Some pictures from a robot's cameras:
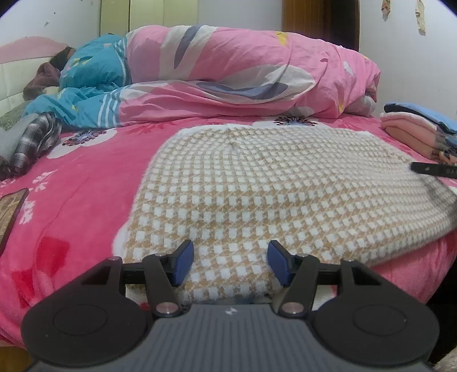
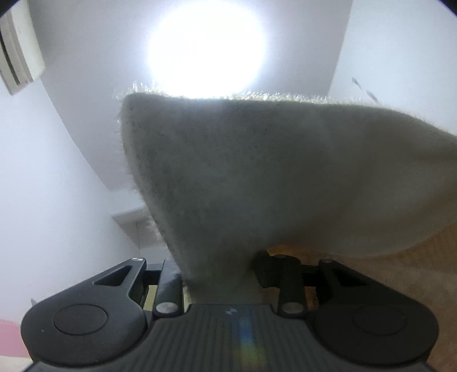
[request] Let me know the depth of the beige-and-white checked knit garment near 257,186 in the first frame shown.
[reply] About 20.1 cm from the camera.
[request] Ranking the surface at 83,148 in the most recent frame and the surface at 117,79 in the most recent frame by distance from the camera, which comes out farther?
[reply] Probably the surface at 83,148 in the most recent frame.
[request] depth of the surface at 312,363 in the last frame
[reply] About 3.7 cm from the camera.
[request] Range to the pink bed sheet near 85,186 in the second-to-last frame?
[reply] Its depth is about 25.8 cm.
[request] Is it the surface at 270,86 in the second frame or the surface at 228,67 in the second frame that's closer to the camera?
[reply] The nearer one is the surface at 228,67 in the second frame.
